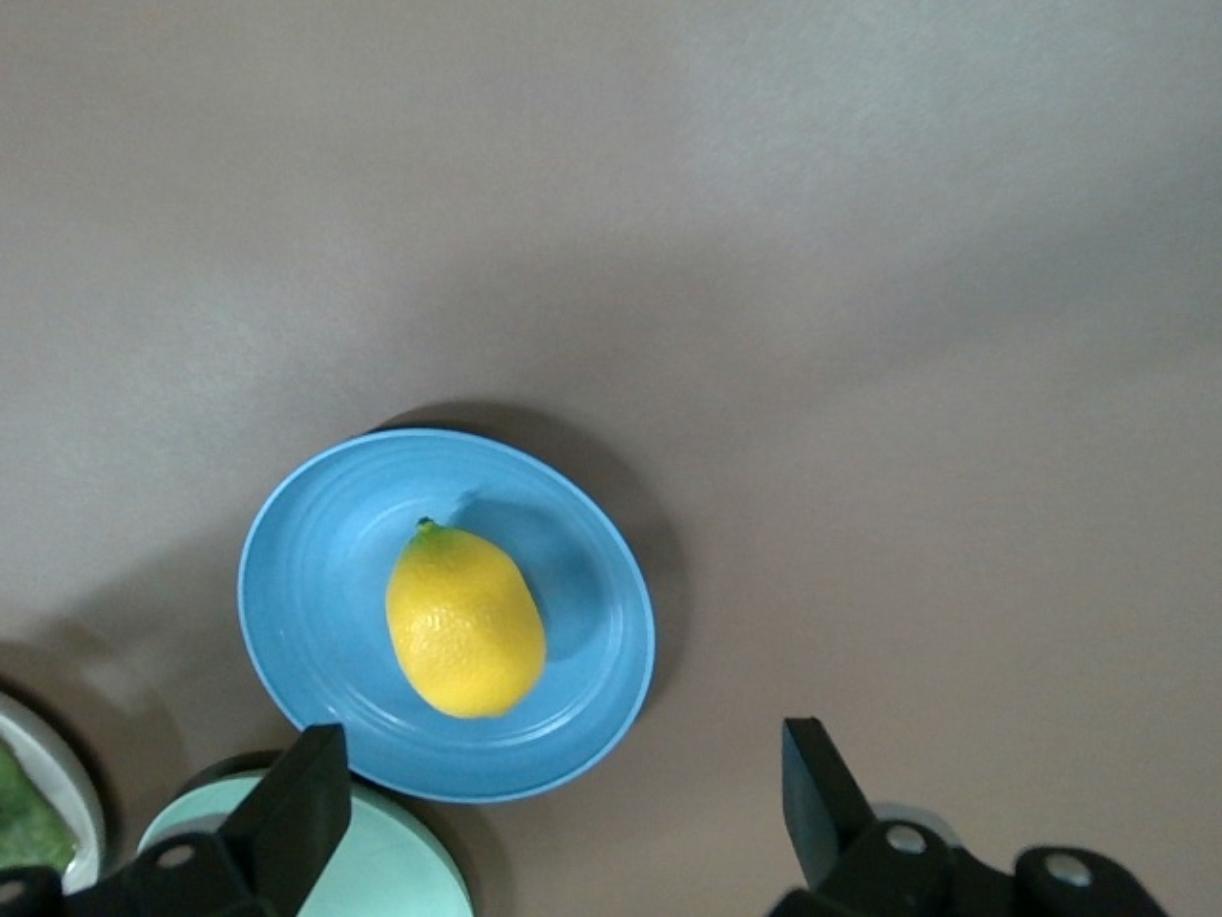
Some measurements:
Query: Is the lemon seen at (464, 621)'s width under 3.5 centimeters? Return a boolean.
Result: false
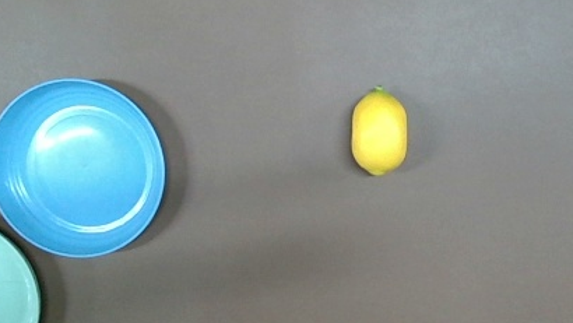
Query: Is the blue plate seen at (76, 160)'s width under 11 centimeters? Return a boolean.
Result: false
